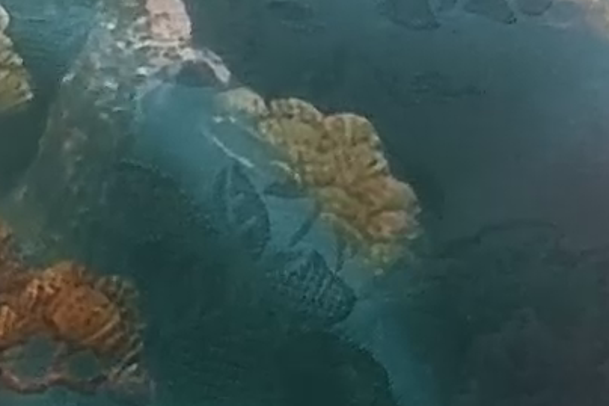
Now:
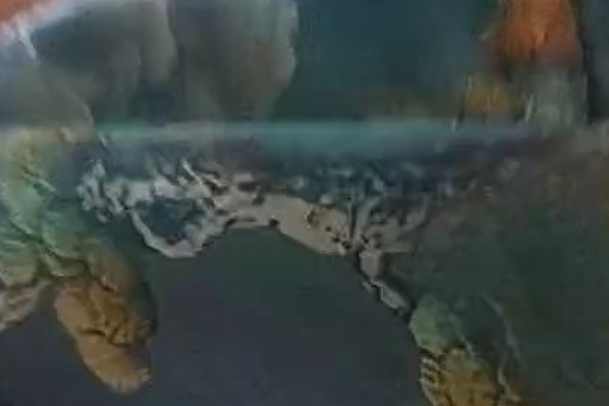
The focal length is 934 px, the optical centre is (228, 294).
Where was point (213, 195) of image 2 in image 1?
moved
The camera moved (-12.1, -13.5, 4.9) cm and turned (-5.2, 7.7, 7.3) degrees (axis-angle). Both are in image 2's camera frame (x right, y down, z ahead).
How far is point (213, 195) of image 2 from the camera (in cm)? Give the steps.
Same point in image 1: it moved, so can't triangulate
Depth ≈ 11.5 cm
